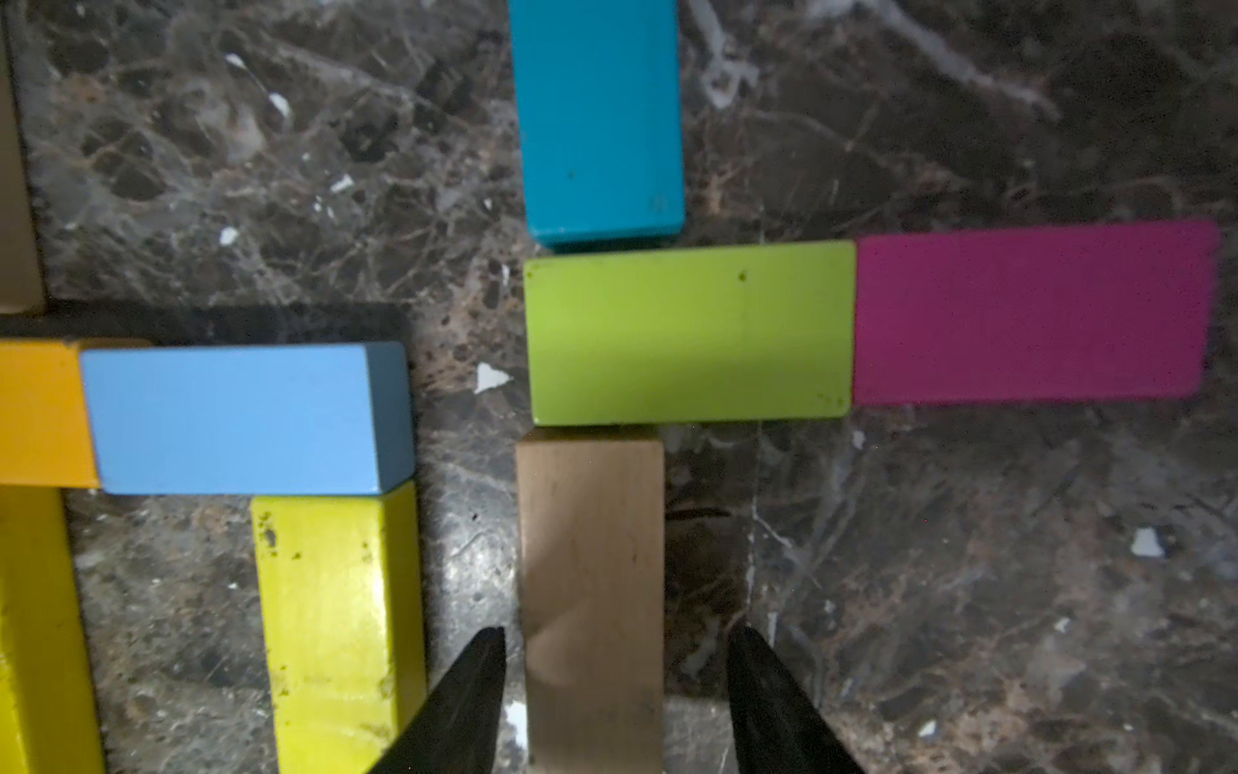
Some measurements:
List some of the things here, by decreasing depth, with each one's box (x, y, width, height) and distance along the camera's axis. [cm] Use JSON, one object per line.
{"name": "yellow block", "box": [251, 481, 175, 293], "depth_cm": 9.2}
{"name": "natural wooden block", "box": [516, 430, 148, 344], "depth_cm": 8.7}
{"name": "light blue block", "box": [81, 342, 333, 153], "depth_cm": 8.7}
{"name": "lime green block", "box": [525, 241, 331, 185], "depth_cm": 8.0}
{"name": "magenta block", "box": [854, 221, 365, 185], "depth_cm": 7.7}
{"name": "light blue block", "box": [509, 0, 176, 245], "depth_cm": 7.6}

